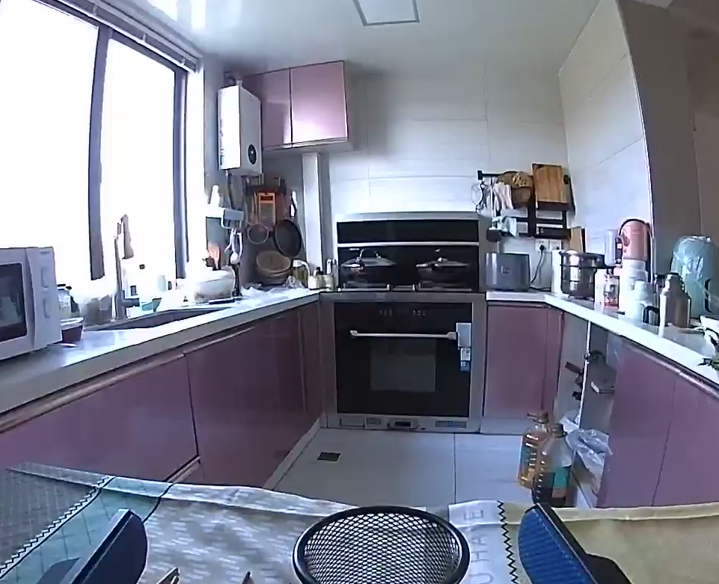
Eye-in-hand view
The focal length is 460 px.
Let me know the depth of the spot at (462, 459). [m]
Approximately 2.138 metres.
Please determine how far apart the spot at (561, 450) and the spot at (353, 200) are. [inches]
They're about 80.8 inches apart.
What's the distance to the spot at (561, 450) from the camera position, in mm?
The spot at (561, 450) sits about 1655 millimetres away.
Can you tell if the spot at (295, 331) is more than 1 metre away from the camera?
Yes.
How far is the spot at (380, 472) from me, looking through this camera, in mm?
It's roughly 2025 millimetres from the lens.
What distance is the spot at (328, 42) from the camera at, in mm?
The camera is 2459 millimetres from the spot at (328, 42).
